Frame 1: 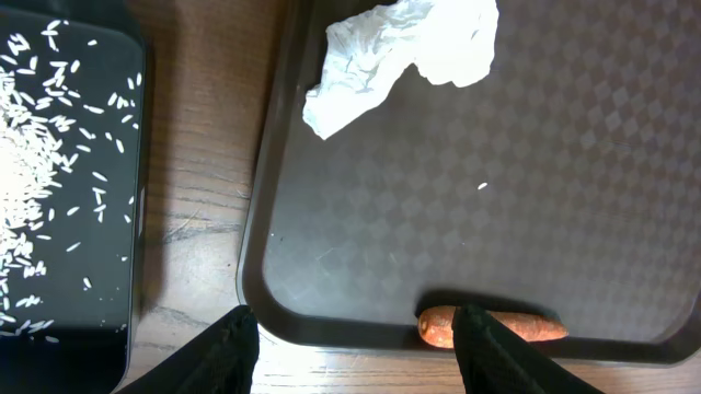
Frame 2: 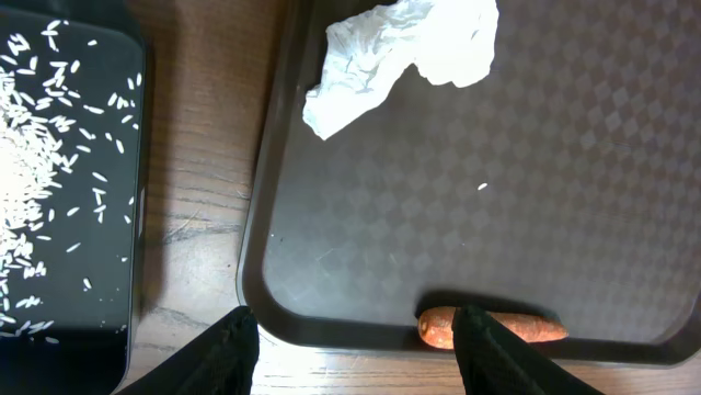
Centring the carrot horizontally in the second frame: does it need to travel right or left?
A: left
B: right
A: left
